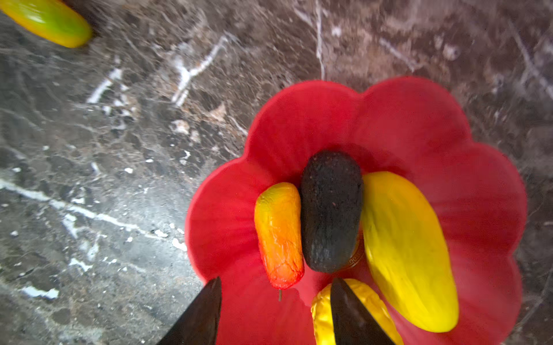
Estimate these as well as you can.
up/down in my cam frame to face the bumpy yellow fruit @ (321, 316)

down

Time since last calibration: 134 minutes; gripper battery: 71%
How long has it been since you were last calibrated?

It has been 134 minutes since my last calibration.

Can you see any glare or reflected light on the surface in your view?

Yes, the left side of the stone surface has a pale, shiny reflection.

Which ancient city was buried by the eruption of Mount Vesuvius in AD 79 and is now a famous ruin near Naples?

Pompeii was buried by that eruption.

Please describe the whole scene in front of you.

I'm looking down at a red, petal-edged bowl on a dark marbled surface with pale veins. Fruit-like items in yellow, orange-red and black sit inside it, and another yellowish one lies outside at the top left. Two dark gripper fingers reach in from the bottom edge.

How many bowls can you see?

Just one bowl.

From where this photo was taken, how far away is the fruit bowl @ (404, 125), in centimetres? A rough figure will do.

15

